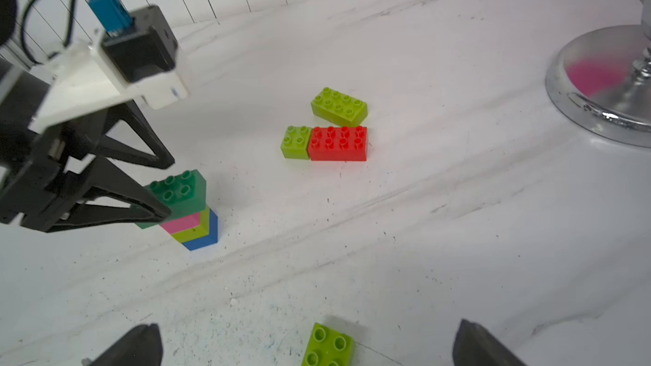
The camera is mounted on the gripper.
For the fingertips to be even with the loose lime square brick @ x=329, y=354, the arm must advance 0.084 m.
To point right at the loose lime square brick @ x=329, y=354, I need to shift 0.016 m to the right and 0.132 m down.
Distance from the fingertips to the lime rectangular brick @ x=339, y=107: 0.307 m.
To be in line with the red rectangular brick @ x=339, y=143, the fingertips should slide 0.034 m to the right.
The distance from the camera to the red rectangular brick @ x=339, y=143 is 0.339 m.
